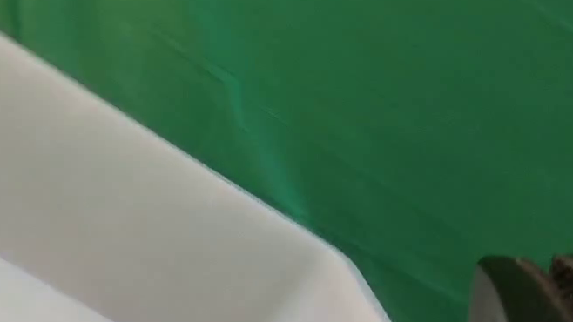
Question: How far does the surface at x=313, y=33 lie from the point of view of this shot?
Answer: 0.651 m

Question: Camera distance of the surface at x=195, y=245?
Answer: 0.636 m

Question: The surface at x=200, y=271 is how far from the camera?
Answer: 0.642 m

